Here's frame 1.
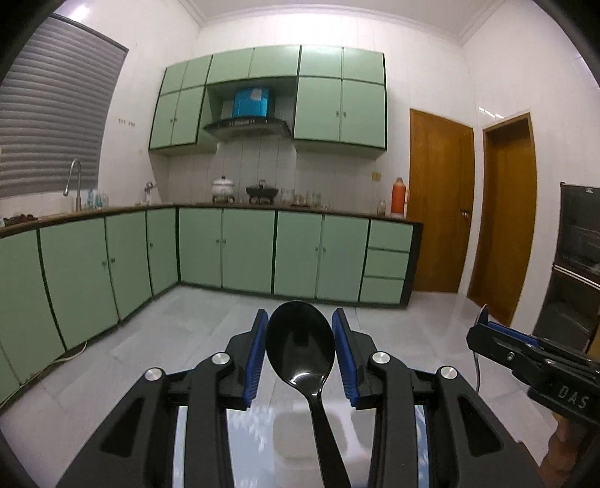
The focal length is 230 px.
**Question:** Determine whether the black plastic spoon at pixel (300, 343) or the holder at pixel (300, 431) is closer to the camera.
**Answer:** the black plastic spoon

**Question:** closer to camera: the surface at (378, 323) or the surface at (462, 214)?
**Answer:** the surface at (378, 323)

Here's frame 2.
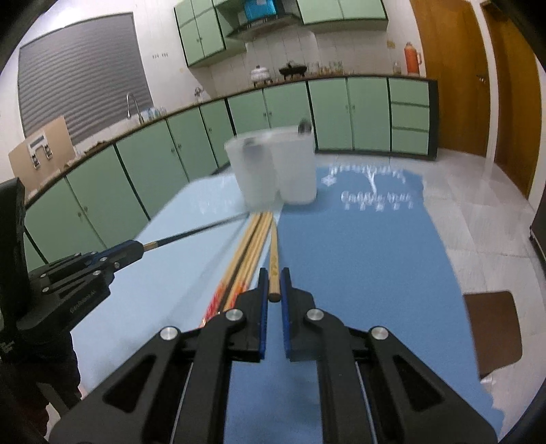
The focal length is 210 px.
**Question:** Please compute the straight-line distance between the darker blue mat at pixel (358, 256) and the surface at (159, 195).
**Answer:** 1.62 m

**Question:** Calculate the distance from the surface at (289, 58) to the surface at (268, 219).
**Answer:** 2.43 m

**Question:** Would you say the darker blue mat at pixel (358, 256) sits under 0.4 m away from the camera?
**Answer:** yep

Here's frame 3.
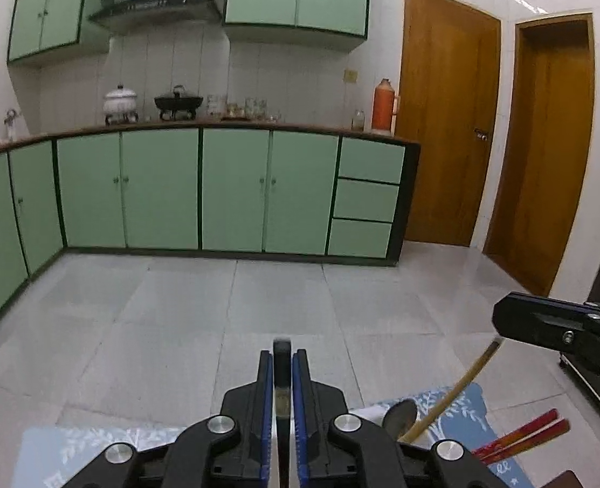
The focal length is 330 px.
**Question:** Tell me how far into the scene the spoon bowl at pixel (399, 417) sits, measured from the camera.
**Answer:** 0.21 m

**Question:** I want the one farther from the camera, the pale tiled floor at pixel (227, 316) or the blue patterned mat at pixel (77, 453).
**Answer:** the pale tiled floor

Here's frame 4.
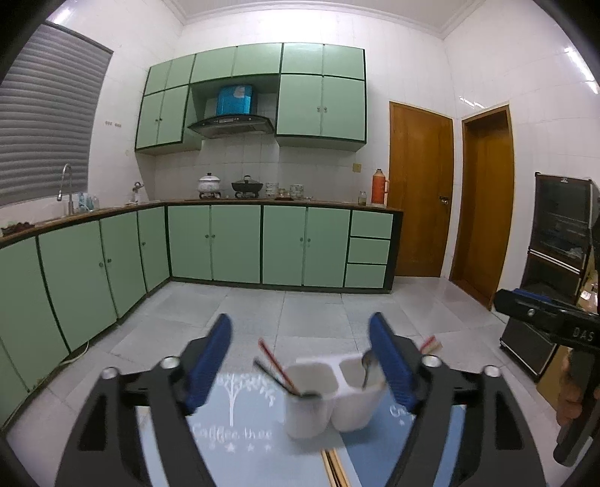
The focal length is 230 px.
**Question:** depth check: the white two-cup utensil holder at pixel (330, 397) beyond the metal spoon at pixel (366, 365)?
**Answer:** nope

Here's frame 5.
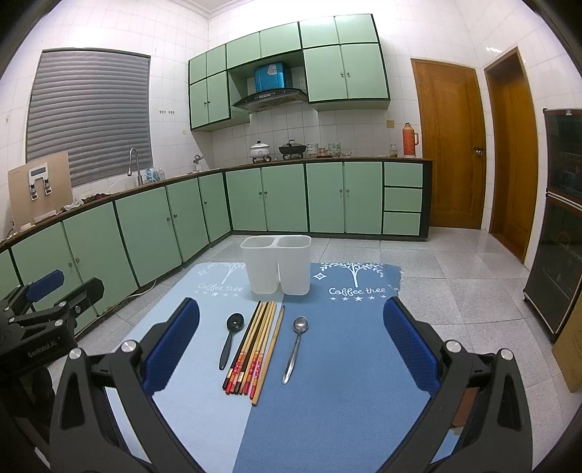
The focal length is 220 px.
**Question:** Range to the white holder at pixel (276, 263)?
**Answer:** 0.48 m

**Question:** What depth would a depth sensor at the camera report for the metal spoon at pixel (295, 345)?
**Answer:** 0.35 m

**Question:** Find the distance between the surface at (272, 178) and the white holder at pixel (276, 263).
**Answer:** 1.82 m

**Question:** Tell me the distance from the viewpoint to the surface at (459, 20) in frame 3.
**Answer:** 1.89 m

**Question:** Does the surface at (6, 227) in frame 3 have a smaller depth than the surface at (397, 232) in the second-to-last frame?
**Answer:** yep

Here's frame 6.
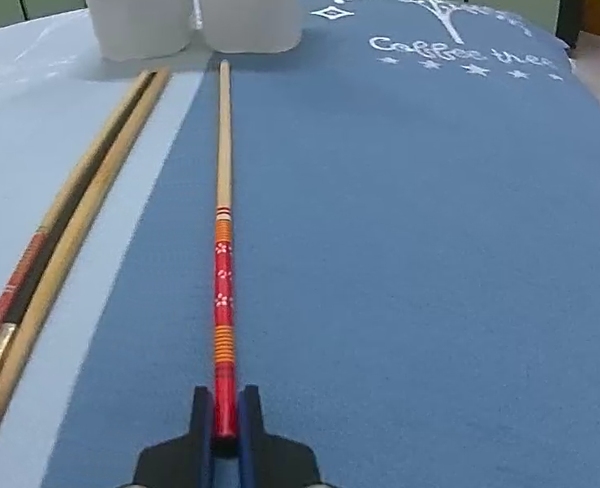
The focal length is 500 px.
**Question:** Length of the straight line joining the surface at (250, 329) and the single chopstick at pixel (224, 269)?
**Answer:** 0.02 m

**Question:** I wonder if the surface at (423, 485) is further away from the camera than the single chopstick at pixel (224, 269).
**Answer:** nope

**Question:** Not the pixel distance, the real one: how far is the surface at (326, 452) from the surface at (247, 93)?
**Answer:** 0.20 m

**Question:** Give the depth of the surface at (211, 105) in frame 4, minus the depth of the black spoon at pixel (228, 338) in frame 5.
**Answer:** 1.68 m

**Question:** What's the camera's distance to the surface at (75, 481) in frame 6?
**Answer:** 0.11 m

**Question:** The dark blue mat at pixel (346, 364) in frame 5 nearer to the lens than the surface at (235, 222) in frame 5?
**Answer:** yep

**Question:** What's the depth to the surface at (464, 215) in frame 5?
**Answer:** 2.08 m

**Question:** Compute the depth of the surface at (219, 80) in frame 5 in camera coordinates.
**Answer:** 2.03 m

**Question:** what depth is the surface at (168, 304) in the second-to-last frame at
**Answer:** 0.48 m

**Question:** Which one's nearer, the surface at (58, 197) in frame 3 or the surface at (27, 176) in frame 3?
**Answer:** the surface at (27, 176) in frame 3

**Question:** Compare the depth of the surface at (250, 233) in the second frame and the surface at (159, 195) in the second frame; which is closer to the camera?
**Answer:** the surface at (250, 233) in the second frame

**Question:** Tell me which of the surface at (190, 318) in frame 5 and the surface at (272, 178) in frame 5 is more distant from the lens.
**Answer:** the surface at (272, 178) in frame 5

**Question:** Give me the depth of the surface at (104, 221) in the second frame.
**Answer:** 1.10 m

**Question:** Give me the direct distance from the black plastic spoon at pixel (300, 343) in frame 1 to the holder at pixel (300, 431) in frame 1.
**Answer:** 0.26 m

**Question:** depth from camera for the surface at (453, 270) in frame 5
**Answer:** 1.35 m

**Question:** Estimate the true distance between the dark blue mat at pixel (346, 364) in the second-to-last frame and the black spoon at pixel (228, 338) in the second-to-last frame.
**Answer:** 0.21 m

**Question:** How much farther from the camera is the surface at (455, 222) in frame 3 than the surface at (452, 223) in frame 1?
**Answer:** 0.39 m

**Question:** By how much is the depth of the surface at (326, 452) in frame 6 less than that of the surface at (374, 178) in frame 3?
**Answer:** 1.66 m

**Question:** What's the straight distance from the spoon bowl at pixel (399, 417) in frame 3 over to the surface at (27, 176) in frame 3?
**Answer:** 1.91 m

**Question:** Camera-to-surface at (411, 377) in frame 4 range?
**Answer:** 0.08 m

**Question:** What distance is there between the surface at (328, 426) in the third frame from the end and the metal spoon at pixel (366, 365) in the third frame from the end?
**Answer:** 0.13 m

